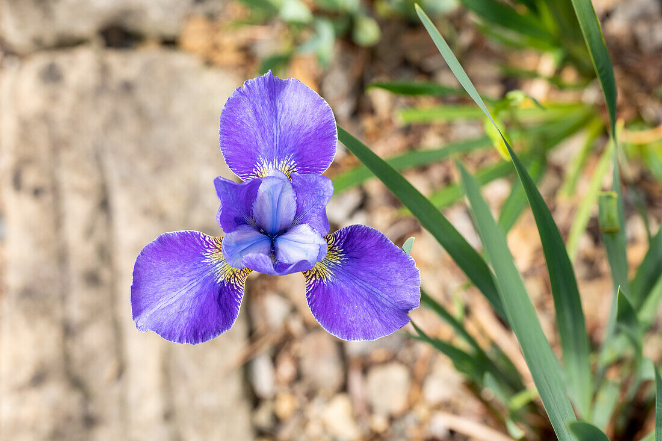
How far into the scene is the veined purple petal at column 277, row 129, counting from the camera? I need it in metres. No need to be exact.
Roughly 0.18 metres
What's the camera's distance to the iris petal at column 185, row 288? I need it in metres. No need to be exact.
Roughly 0.17 metres
What's the depth to the green leaf at column 521, row 311? I need it in metres. No need to be exact.
Roughly 0.18 metres
Depth estimate for pixel column 272, row 233, please. I need it in metres. No need to be exact.
Roughly 0.18 metres
Straight-line distance, the iris petal at column 185, row 288 to pixel column 240, row 132? I need it in metres. No need to be exact.
Roughly 0.05 metres
